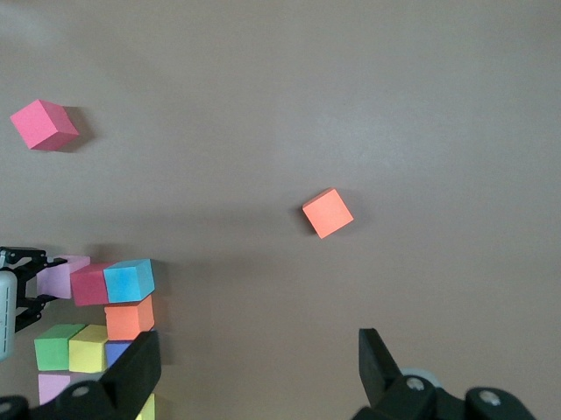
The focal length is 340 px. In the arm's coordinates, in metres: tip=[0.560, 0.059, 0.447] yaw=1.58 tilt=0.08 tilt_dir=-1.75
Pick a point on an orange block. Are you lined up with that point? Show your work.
Orange block: pixel (326, 210)
Going straight down, the gripper lands at: (292, 218)
Offset right in the image ≈ 0.056 m
Offset up in the image ≈ 0.021 m
Image right, in the arm's axes = (cos(yaw), sin(yaw)) = (cos(1.58), sin(1.58)) = (-0.009, 1.000)
Image up, in the arm's axes = (-sin(yaw), cos(yaw)) = (-1.000, -0.009)
Move = offset right × image right + offset up × image up = 0.056 × (-0.009, 1.000) + 0.021 × (-1.000, -0.009) = (-0.022, 0.056) m
Target = tip + move = (0.560, 0.059) + (-0.022, 0.056) = (0.538, 0.115) m
Length of the move = √((-0.022)² + 0.056²) = 0.060 m
Lined up (within 0.02 m)? 0.060 ≥ 0.02, so no
